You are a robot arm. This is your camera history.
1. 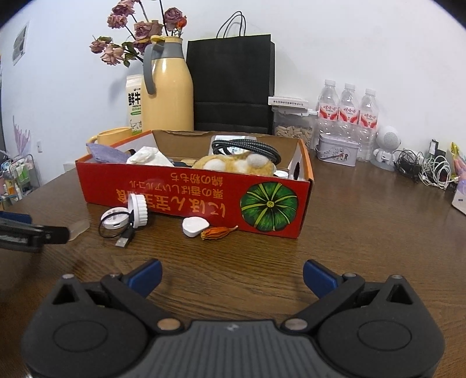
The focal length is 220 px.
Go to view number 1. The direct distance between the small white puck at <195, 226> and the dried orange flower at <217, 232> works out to 0.026 metres.
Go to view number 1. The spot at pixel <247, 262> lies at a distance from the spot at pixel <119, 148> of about 0.317 metres.
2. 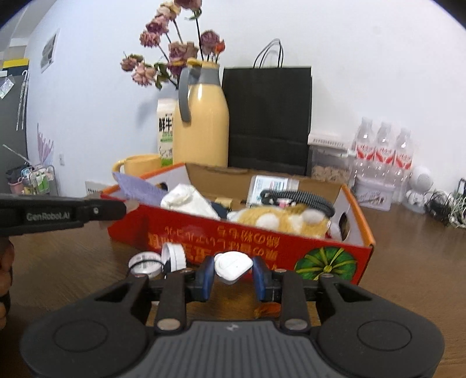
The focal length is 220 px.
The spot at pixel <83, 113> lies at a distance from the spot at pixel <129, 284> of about 1.348 metres.
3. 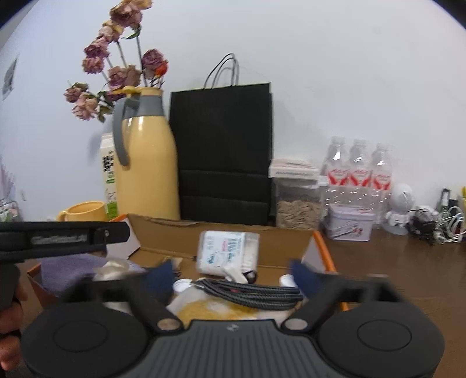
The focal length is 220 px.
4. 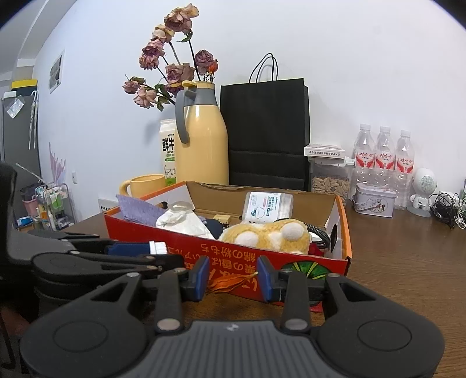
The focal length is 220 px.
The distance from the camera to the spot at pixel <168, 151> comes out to 0.624 metres.
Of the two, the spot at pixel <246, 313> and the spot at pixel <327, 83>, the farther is the spot at pixel <327, 83>.
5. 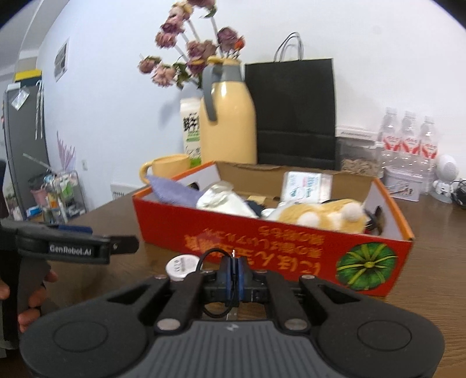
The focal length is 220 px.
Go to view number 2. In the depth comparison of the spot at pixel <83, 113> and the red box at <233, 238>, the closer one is the red box at <233, 238>.
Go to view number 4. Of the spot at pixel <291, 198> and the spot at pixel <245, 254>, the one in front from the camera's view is the spot at pixel <245, 254>.
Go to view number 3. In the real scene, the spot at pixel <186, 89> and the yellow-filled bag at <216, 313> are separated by 0.601 metres, point to point.
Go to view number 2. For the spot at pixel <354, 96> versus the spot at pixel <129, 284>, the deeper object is the spot at pixel <354, 96>.
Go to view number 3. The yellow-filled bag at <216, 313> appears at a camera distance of 0.149 metres.
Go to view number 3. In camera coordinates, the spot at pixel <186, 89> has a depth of 0.549 metres.
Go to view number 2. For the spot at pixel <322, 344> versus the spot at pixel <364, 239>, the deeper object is the spot at pixel <364, 239>.
